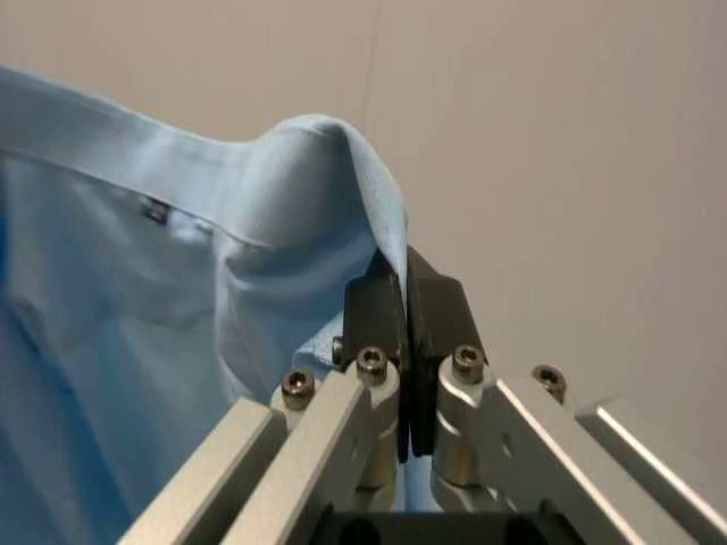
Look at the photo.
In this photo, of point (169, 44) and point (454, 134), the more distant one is point (169, 44).
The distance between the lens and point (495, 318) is 53.8 centimeters.
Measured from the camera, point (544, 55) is 46.6 centimeters away.
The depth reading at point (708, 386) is 44.4 centimeters.
